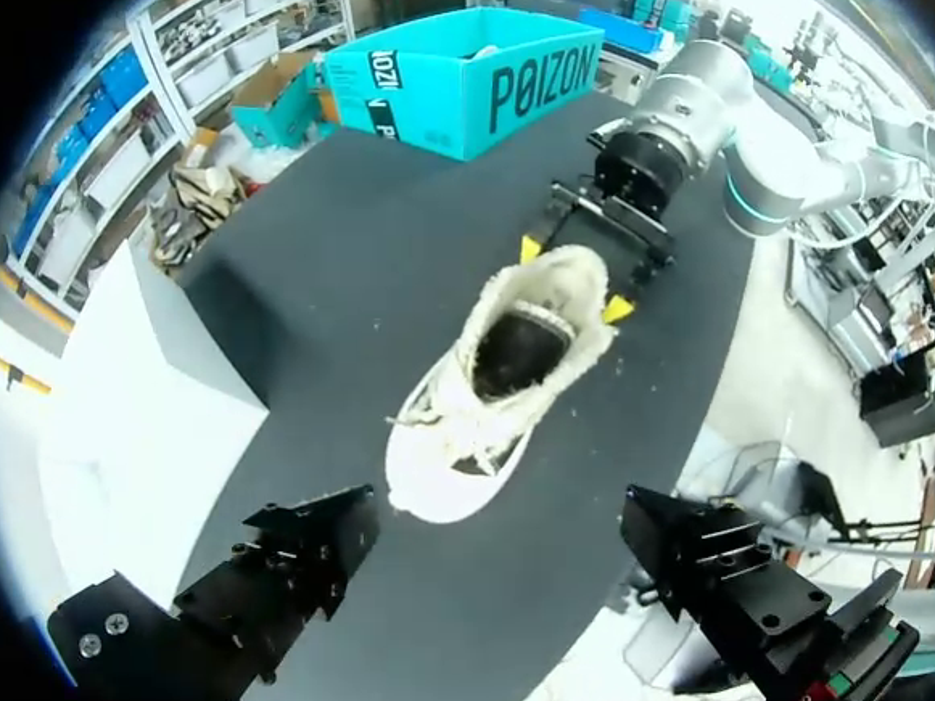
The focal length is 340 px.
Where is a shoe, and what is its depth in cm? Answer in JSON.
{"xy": [533, 333], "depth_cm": 23.5}
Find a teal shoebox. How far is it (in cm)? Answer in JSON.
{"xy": [441, 90], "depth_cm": 28.7}
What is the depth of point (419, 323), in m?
0.311
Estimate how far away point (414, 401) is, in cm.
24.4
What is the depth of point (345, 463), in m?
0.266
